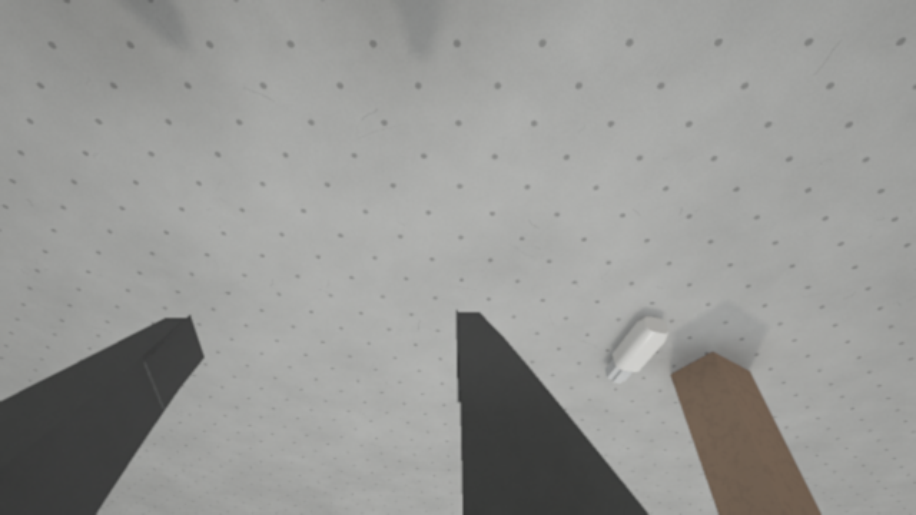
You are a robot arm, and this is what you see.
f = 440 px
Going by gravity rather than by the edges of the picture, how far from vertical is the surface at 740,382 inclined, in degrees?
0 deg
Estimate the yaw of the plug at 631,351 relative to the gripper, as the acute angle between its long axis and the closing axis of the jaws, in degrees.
78 deg
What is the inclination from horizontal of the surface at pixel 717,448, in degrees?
90 deg
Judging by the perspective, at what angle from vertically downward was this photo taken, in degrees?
43 deg
